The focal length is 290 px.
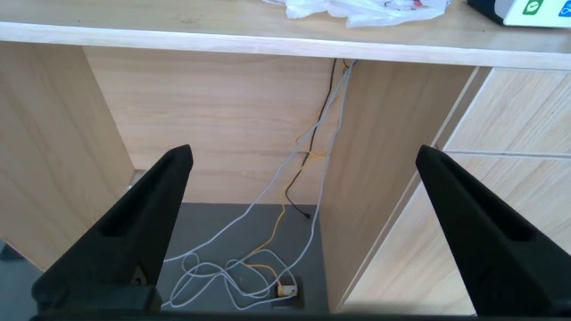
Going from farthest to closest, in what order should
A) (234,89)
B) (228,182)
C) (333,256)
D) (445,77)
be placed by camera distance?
(228,182) → (333,256) → (234,89) → (445,77)

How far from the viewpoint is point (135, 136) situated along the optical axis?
3.427ft

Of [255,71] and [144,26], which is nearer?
[144,26]

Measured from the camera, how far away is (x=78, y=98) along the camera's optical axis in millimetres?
813

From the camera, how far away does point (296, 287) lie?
1095 millimetres

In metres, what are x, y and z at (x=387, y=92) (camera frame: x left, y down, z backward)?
(-0.207, -0.155, -0.613)

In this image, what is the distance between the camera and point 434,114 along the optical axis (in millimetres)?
439

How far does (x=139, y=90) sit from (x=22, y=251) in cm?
50.2

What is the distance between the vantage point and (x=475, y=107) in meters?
0.36

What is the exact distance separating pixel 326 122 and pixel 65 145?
0.73 m

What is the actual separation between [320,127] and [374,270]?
483mm

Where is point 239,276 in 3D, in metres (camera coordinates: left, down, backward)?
(0.170, 0.400, -1.119)

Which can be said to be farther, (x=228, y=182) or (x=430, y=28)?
(x=228, y=182)

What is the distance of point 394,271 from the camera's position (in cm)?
71.0

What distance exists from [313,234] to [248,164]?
0.39m

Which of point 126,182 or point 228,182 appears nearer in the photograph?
point 126,182

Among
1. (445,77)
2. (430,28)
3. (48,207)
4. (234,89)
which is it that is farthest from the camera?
(234,89)

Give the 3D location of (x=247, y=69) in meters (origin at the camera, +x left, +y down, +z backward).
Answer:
(0.109, -0.282, -0.863)

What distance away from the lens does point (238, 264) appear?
114.5cm

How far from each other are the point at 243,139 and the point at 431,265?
682mm

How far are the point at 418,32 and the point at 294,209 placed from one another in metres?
1.03

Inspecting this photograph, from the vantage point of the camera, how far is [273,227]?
1245 millimetres

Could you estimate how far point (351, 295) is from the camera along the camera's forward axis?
82.9cm
